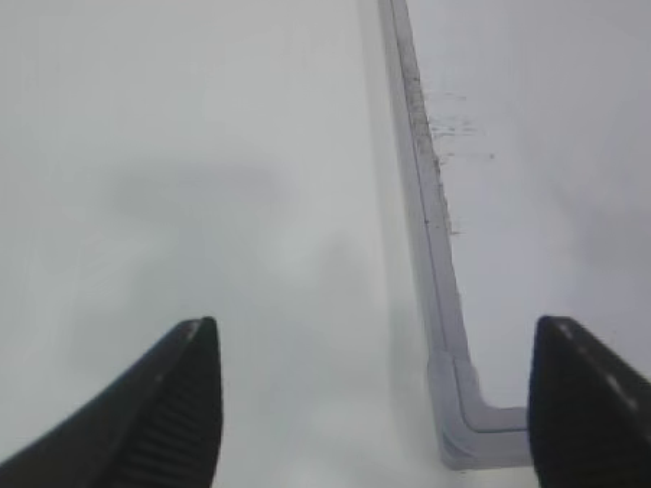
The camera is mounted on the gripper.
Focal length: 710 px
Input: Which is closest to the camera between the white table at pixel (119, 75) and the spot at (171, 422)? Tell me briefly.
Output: That would be the spot at (171, 422).
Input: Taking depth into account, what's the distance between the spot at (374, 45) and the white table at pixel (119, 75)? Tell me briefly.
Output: Looks like 16cm.
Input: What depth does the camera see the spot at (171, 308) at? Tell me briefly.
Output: Close to 35cm.
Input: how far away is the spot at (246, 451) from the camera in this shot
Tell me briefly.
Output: 32cm, roughly.
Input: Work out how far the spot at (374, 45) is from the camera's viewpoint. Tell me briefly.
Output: Maybe 45cm.
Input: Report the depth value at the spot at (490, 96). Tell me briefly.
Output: Its depth is about 42cm.
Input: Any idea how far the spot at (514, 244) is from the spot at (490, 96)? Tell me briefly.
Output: I'd say 11cm.
